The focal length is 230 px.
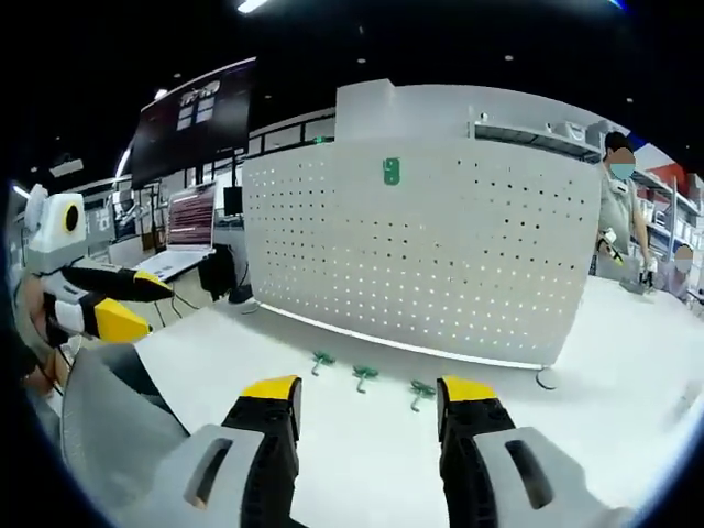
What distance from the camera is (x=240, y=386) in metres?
0.300

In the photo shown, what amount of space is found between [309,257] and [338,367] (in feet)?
0.703

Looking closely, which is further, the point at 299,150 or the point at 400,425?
the point at 299,150

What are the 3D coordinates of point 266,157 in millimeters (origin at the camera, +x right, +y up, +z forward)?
(-211, 239, 422)

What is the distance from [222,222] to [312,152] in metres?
2.736

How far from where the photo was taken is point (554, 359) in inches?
11.92

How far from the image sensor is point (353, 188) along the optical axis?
0.368 m

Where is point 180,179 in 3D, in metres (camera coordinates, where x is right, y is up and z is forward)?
(-3.954, 1.932, 3.521)

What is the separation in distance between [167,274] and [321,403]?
0.574 meters

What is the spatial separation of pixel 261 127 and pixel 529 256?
5.168m

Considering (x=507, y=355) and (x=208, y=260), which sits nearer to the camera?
(x=507, y=355)

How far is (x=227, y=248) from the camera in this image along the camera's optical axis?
90.25 inches

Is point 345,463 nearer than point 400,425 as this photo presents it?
Yes

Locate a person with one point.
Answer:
(618, 209)

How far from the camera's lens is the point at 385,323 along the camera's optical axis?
42.2cm

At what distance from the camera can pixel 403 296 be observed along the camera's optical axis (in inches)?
15.38

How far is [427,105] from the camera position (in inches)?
89.23

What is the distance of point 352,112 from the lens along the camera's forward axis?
2.497 meters
